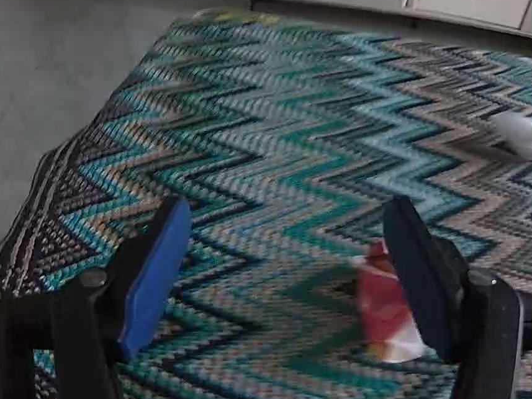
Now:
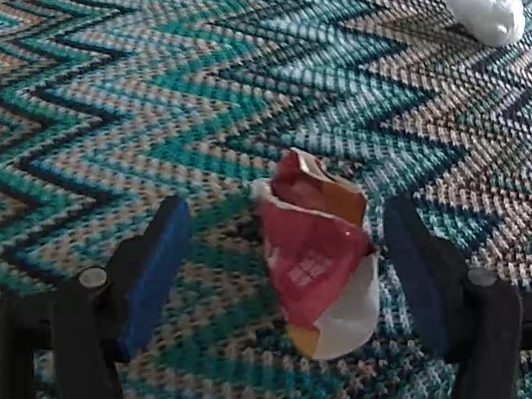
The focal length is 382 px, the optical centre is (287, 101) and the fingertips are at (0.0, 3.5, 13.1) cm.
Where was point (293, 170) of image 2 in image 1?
[380, 252]
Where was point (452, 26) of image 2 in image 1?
[499, 144]
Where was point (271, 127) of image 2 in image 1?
[366, 221]
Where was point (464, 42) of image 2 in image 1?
[507, 157]
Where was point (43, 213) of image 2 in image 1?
[203, 266]
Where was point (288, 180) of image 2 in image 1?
[377, 258]
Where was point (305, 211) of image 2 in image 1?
[390, 277]
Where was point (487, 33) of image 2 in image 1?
[526, 150]
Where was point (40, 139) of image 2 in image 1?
[198, 214]
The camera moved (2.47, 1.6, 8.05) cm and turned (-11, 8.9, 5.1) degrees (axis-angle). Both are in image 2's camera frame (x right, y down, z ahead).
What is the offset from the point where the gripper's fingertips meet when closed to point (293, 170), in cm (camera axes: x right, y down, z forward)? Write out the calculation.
In image 1: (380, 252)
Lens distortion: too large to triangulate
Depth ≈ 13.0 cm
Right of the camera = (x − centre x) × depth / focal length = (293 − 287) × 13.0 / 382 = 0.2 cm
Down from the camera = (y − centre y) × depth / focal length = (170 − 101) × 13.0 / 382 = 2.3 cm
Offset = (right, down, depth) − fingertips = (0.2, 2.3, 13.0) − (0.0, 3.5, 13.1) = (0.2, -1.2, -0.1) cm
Between the fingers? maybe
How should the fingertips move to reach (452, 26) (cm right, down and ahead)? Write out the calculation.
In image 1: (499, 144)
Lens distortion: too large to triangulate
Depth ≈ 25.9 cm
Right of the camera ≈ 12.2 cm
Down from the camera ≈ -5.5 cm
Offset = (right, down, depth) − fingertips = (12.2, -5.5, 25.9) − (0.0, 3.5, 13.1) = (12.2, -9.0, 12.8) cm
Between the fingers? no
